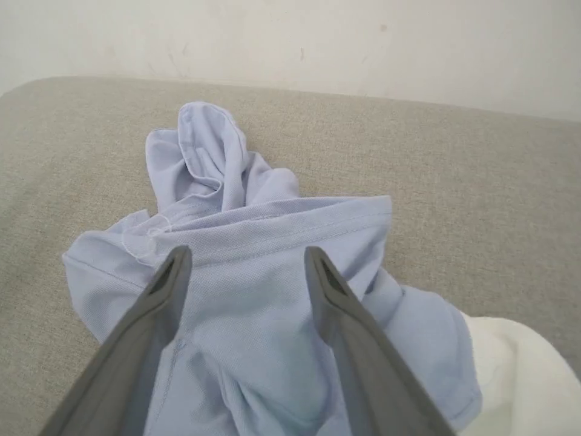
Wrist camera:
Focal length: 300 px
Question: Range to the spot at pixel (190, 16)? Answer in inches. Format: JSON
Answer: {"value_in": 20.0}

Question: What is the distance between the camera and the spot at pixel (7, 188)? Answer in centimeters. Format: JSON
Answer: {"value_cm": 28.4}

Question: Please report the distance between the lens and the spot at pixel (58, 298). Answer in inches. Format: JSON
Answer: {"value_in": 8.6}

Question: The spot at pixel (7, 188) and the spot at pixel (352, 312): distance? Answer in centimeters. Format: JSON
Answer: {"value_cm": 38.8}

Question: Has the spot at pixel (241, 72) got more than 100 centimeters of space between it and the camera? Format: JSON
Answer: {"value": false}

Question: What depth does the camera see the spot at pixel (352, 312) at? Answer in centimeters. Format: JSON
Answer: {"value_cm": 8.0}

